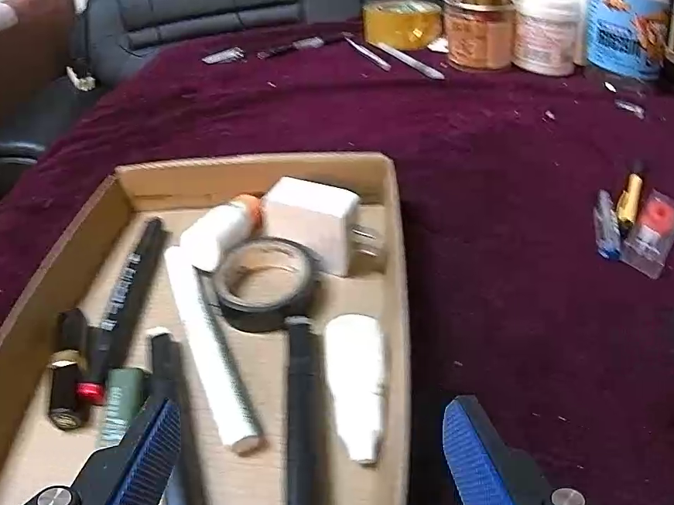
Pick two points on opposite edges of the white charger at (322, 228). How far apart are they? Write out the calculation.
Actual size ≈ 5.4 cm
Edge pixels: (264, 215), (356, 236)
Apparent size = √((356 - 264)² + (236 - 215)²) = 94 px
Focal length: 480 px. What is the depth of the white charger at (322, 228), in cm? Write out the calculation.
Depth = focal length · actual size / apparent size = 480 · 5.4 / 94 = 27.6 cm
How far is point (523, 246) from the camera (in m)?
0.276
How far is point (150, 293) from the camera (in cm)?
27.7
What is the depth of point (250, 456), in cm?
19.6
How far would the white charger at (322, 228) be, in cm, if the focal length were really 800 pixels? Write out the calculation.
Depth = focal length · actual size / apparent size = 800 · 5.4 / 94 = 46.0 cm
